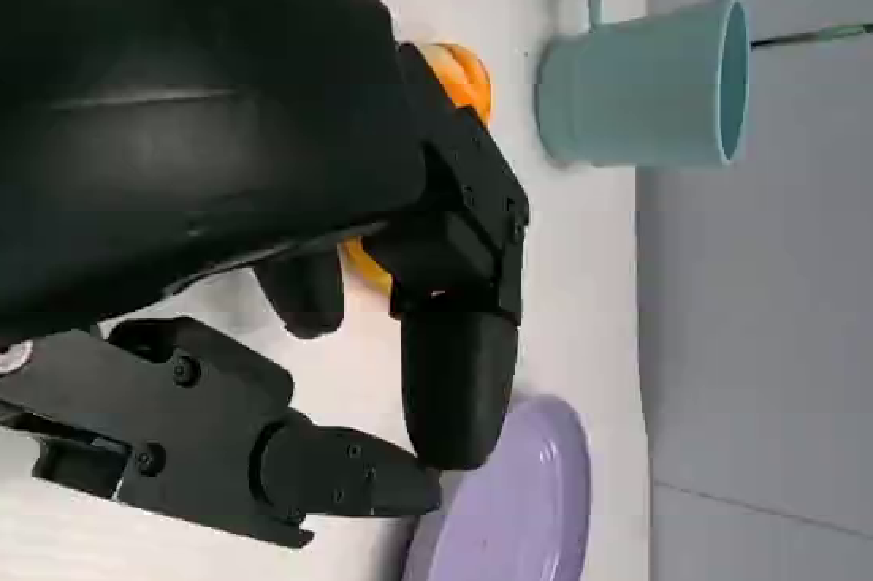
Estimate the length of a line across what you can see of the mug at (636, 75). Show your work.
Real size ≈ 10.3 cm
Endpoints: (538, 71), (747, 80)
Apparent size = sqrt((747 - 538)^2 + (80 - 71)^2) = 209 px
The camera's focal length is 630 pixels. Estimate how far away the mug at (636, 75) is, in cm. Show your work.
Distance from the camera = focal length * real size / apparent size = 630 * 10.3 / 209 = 31.0 cm
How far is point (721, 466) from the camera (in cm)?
54.1
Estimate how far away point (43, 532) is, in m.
0.157
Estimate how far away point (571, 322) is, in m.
0.415
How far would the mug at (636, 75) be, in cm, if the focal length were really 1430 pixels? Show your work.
Distance from the camera = focal length * real size / apparent size = 1430 * 10.3 / 209 = 70.5 cm
